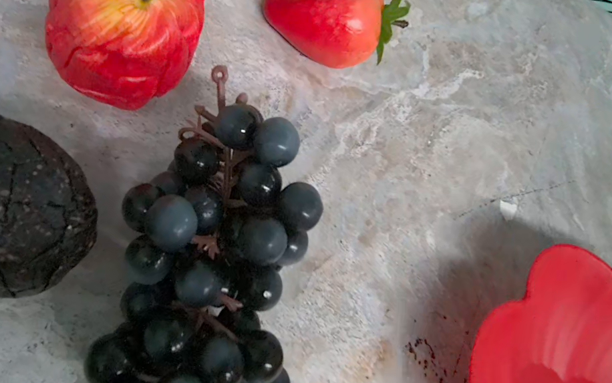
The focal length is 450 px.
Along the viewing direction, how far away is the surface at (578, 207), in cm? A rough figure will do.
40 cm
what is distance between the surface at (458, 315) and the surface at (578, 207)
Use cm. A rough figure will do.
18 cm
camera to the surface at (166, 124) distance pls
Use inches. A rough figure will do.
9 in
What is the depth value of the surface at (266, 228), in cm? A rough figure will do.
17 cm
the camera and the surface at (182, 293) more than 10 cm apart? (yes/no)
Yes
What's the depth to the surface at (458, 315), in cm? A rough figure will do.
30 cm
